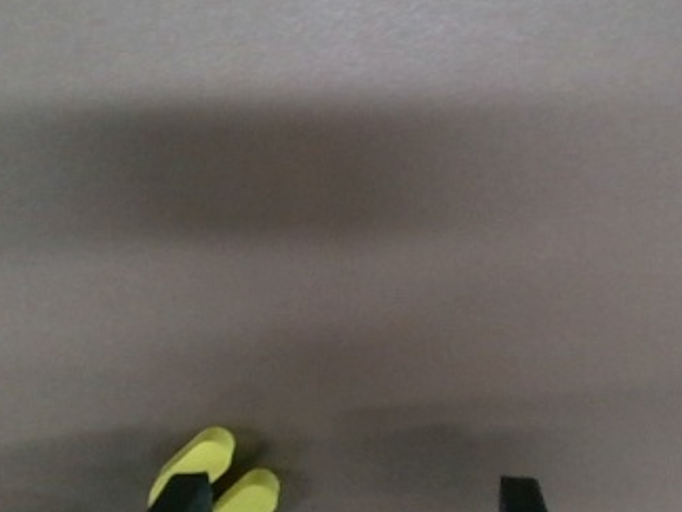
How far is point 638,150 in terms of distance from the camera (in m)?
0.17

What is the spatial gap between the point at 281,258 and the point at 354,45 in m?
0.05

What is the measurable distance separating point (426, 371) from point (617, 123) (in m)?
0.07

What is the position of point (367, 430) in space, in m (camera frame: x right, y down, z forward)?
(0.006, 0.040, 0.190)

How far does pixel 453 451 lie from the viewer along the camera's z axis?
0.19 metres

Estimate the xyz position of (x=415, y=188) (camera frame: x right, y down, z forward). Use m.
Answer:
(0.016, -0.015, 0.177)

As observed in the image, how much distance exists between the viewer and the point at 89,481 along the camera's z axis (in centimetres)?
19.3

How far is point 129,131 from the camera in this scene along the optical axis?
0.17 m

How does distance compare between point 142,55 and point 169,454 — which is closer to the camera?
point 142,55

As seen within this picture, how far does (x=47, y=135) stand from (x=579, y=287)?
12.0 centimetres

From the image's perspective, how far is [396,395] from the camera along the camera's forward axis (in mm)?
188

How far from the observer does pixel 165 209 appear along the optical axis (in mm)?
178

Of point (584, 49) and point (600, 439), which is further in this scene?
point (600, 439)

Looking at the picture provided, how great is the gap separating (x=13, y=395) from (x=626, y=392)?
139mm

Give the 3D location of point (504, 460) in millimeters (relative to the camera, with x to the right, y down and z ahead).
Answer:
(39, 48, 191)

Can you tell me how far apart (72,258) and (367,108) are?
71mm

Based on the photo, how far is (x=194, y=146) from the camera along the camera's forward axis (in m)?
0.17

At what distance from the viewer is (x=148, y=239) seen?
18.0 cm

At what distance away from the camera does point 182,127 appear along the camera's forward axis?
0.17 meters
